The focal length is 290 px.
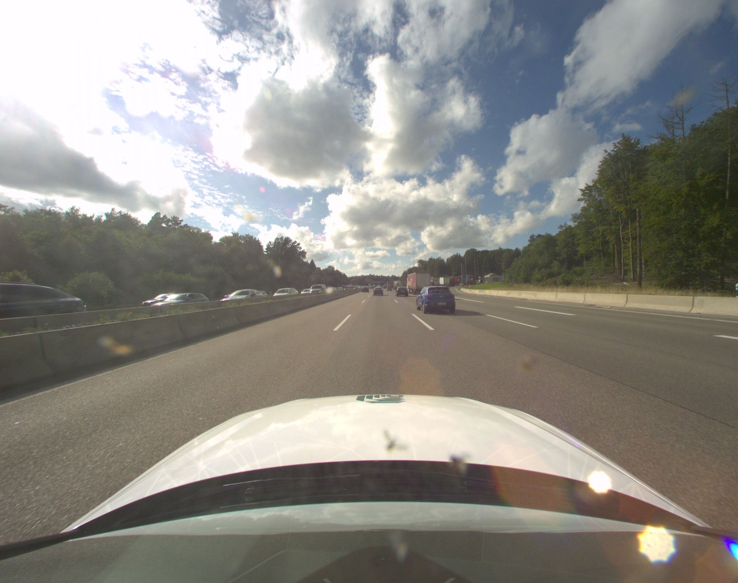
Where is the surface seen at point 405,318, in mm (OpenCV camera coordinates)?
(1756, 1285, 13840)

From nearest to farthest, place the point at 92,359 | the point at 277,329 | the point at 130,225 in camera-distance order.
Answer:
the point at 92,359
the point at 277,329
the point at 130,225

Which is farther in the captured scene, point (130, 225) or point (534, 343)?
point (130, 225)

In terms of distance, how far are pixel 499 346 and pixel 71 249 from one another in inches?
2318

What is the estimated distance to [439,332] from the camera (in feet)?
30.7

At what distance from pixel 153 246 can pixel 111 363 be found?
6317 centimetres

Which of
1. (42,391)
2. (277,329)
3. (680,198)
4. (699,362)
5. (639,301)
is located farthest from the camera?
(680,198)

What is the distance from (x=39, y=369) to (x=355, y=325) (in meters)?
8.24

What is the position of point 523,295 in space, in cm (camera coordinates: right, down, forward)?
(1620, 43, 2984)

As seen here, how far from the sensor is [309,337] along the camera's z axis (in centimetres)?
904

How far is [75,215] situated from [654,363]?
9939 cm

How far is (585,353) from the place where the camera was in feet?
20.2

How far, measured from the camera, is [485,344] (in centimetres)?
741

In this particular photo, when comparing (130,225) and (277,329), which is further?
(130,225)

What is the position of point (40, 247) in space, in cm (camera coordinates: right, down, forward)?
(-4875, -643, 4398)

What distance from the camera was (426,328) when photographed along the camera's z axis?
411 inches

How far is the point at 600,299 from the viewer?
1863 cm

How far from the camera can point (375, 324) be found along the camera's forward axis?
463 inches

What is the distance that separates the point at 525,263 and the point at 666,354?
81.2 m

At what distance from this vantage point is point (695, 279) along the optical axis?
33777mm

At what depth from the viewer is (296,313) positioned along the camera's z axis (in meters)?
17.5

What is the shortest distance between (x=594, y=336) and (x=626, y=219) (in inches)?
2824
